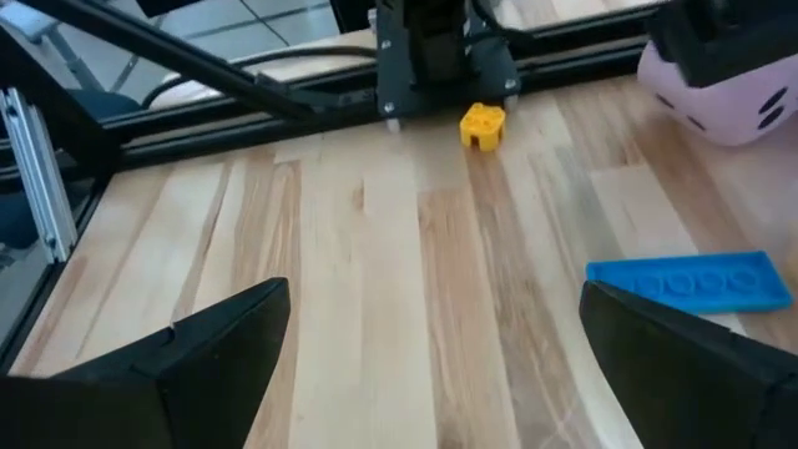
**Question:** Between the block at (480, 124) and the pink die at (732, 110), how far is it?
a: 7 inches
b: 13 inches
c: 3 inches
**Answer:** a

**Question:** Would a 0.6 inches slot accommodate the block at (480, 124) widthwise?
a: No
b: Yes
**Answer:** a

